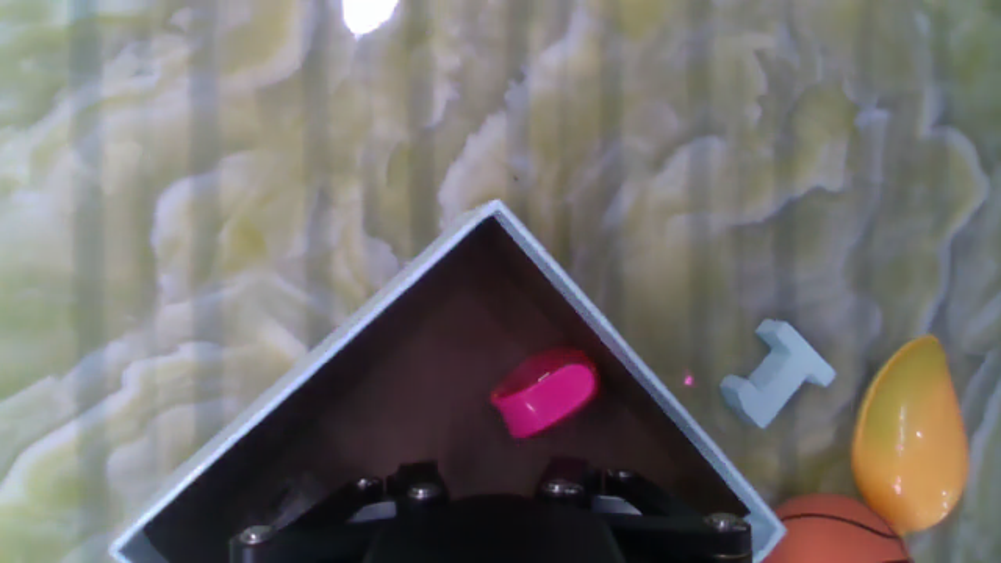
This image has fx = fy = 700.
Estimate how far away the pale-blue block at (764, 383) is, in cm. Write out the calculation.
True size ~ 4.1 cm
Edge pixels: (737, 411), (806, 343)
Apparent size = sqrt((806 - 737)**2 + (411 - 343)**2) = 97 px
Distance = focal length * true size / apparent size = 700 * 4.1 / 97 = 29.6 cm
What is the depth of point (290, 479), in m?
0.26
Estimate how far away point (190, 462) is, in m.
0.26
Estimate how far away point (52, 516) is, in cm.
25.1
